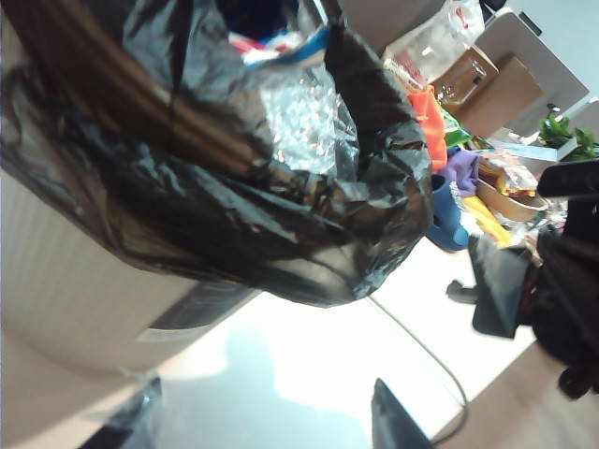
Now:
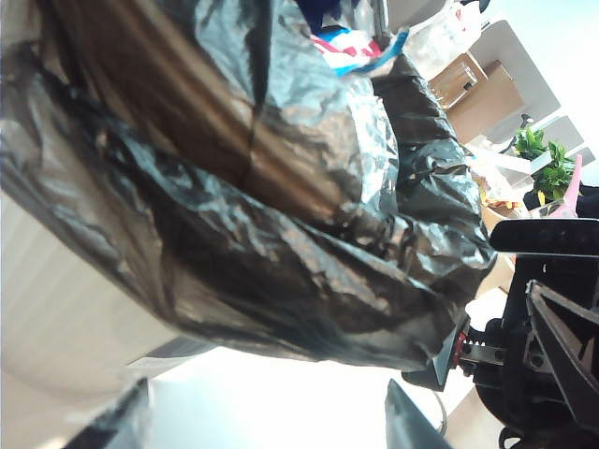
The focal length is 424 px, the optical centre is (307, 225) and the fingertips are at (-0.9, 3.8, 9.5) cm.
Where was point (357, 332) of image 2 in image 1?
[274, 259]
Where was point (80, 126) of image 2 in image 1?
[47, 115]
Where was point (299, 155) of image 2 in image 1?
[212, 124]
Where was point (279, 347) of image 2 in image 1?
[213, 274]
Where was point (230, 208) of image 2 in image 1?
[157, 163]
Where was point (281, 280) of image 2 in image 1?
[199, 215]
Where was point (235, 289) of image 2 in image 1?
[169, 228]
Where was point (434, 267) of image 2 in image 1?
[344, 209]
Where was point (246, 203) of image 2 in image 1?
[169, 160]
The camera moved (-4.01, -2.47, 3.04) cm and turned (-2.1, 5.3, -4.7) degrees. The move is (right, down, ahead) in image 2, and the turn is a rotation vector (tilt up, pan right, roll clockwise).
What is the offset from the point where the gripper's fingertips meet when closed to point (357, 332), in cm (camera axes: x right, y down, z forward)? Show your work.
Same point in image 1: (274, 259)
Lens distortion: small
Without the rotation = (274, 259) rotated by (2.1, -5.3, 4.7) degrees = (232, 239)
Disparity in x = 232 − 357 = -125 px
Pixels from centre = 232 − 307 = -75 px
Depth = (focal length × move right − pixels from centre × move ahead) ÷ disparity = (424 × (-4.01) − (-75) × 3.04) ÷ (-125) = (-1700.24 − (-228)) ÷ (-125) = -1472.24 ÷ (-125) = 11.8 cm
Right of the camera = (x − centre x) × depth ÷ focal length = (357 − 307) × 11.8 ÷ 424 = 1.4 cm
Down from the camera = (y − centre y) × depth ÷ focal length = (332 − 225) × 11.8 ÷ 424 = 3.0 cm
From the fingertips = (right, down, depth) − fingertips = (1.4, 3.0, 11.8) − (-0.9, 3.8, 9.5) = (2.3, -0.8, 2.3) cm
Would closing now pinch that exact spot? no
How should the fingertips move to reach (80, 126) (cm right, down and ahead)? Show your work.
Same point in image 1: (47, 115)
Lens distortion: small
Without the rotation = (47, 115) rotated by (2.1, -5.3, 4.7) degrees = (-2, 66)
Disparity in x = -2 − 80 = -82 px
Pixels from centre = -2 − 307 = -309 px
Depth = (focal length × move right − pixels from centre × move ahead) ÷ disparity = (424 × (-4.01) − (-309) × 3.04) ÷ (-82) = (-1700.24 − (-939.36)) ÷ (-82) = -760.88 ÷ (-82) = 9.3 cm
Right of the camera = (x − centre x) × depth ÷ focal length = (80 − 307) × 9.3 ÷ 424 = -5.0 cm
Down from the camera = (y − centre y) × depth ÷ focal length = (126 − 225) × 9.3 ÷ 424 = -2.2 cm
From the fingertips = (right, down, depth) − fingertips = (-5.0, -2.2, 9.3) − (-0.9, 3.8, 9.5) = (-4.1, -6.0, -0.2) cm
Would closing now pinch that exact spot? no
